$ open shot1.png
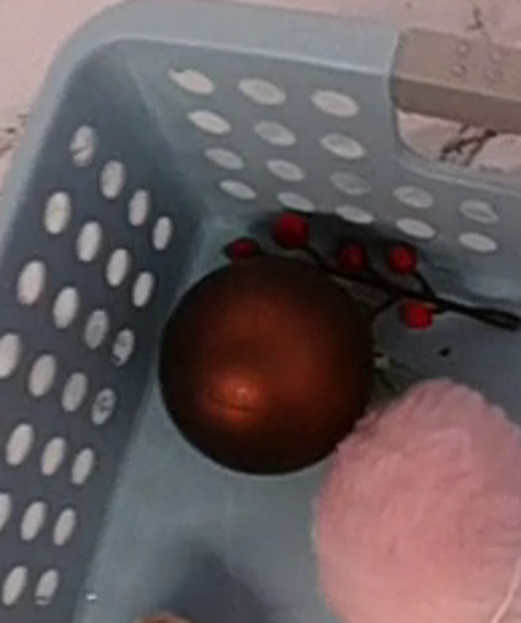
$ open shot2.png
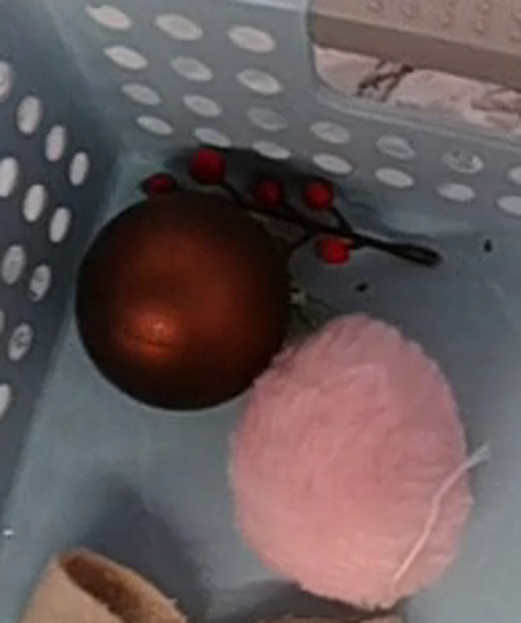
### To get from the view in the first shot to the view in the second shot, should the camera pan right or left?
right

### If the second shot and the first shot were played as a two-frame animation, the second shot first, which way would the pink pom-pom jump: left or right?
right

